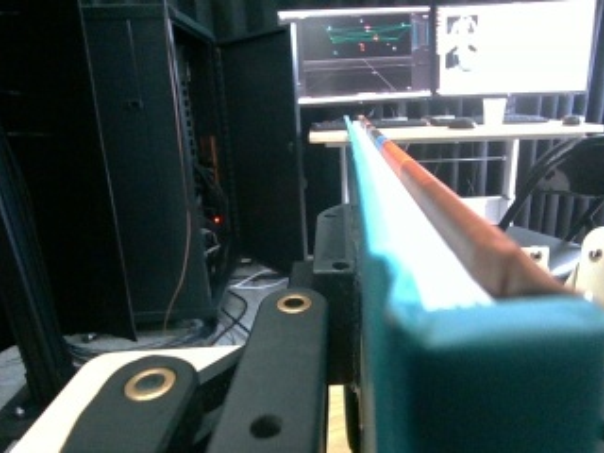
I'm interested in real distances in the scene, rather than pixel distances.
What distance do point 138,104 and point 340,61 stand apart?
84.5cm

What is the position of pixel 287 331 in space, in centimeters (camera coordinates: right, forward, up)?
(-0.2, 7.5, -1.9)

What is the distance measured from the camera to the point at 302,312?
8.0cm

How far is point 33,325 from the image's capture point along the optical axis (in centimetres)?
119.9

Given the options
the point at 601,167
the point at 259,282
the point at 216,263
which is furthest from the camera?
the point at 259,282

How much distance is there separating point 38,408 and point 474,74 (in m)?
1.953

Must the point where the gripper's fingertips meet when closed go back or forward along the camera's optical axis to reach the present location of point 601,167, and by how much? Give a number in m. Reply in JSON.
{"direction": "forward", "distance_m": 0.783}

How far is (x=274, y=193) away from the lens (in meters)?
1.743

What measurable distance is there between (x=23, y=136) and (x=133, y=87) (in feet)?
1.062

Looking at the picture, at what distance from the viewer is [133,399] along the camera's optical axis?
0.209 feet

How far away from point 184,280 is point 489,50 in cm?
152.7

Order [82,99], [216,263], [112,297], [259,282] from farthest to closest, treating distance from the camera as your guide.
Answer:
[259,282], [216,263], [112,297], [82,99]

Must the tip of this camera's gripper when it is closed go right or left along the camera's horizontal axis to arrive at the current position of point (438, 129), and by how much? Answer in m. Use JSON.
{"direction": "right", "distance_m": 0.510}

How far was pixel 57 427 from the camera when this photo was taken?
0.377 metres

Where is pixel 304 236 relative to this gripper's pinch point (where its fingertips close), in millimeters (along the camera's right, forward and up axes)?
(-5, 1539, -34)

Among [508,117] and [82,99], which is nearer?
[82,99]

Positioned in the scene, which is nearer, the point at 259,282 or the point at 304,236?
the point at 304,236

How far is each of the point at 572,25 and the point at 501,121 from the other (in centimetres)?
59.5

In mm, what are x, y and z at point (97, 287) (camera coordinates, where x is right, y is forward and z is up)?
(-626, 1316, -189)

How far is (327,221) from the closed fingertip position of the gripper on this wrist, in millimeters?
18

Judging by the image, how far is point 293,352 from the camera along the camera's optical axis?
0.070 m

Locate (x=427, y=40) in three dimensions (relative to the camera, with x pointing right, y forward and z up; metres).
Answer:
(0.530, 1.685, 0.785)

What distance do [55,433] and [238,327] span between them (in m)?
1.293

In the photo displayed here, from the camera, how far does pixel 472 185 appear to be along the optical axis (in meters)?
2.080

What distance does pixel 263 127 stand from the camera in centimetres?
170.0

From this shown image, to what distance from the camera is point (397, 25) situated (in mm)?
1671

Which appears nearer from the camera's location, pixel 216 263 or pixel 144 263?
pixel 144 263
